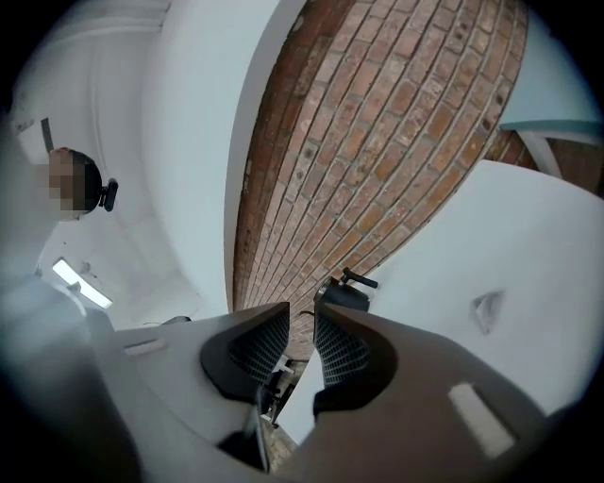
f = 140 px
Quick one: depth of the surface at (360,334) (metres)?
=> I'd say 0.061 metres.
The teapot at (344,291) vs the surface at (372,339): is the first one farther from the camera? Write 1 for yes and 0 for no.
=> 1
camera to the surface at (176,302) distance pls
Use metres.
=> I'd estimate 2.193 metres.
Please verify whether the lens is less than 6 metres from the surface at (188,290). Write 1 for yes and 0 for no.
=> 1
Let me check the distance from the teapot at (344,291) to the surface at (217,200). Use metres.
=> approx 0.619 metres
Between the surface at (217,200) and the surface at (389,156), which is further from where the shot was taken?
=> I think the surface at (217,200).
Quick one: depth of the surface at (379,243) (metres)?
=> Its depth is about 0.467 metres.
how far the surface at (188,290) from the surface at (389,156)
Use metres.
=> About 3.663 metres.
